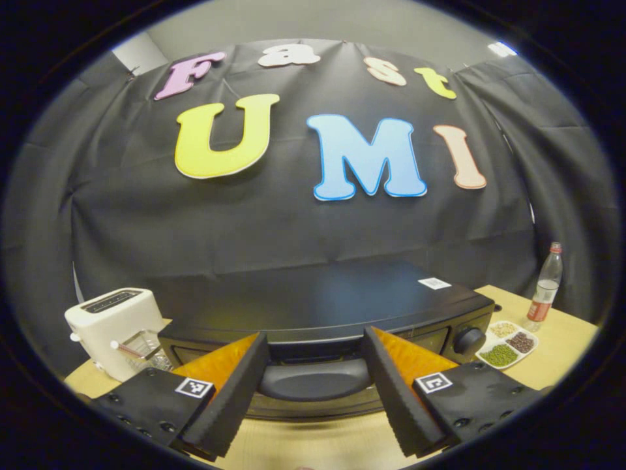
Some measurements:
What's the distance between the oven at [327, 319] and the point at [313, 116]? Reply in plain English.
The distance from the oven at [327, 319] to the point at [313, 116] is 25.1 inches.
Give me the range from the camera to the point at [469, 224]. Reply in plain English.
In this image, the depth of the point at [469, 224] is roughly 23.1 inches.
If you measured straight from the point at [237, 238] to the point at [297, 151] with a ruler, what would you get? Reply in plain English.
The point at [237, 238] and the point at [297, 151] sit about 12.7 inches from each other.
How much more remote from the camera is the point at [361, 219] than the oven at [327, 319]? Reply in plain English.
The distance from the camera to the point at [361, 219] minus the distance to the oven at [327, 319] comes out to 15.4 inches.
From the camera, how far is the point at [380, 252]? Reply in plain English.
From where the picture was taken, the point at [380, 252] is about 22.7 inches away.
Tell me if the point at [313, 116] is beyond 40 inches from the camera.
no
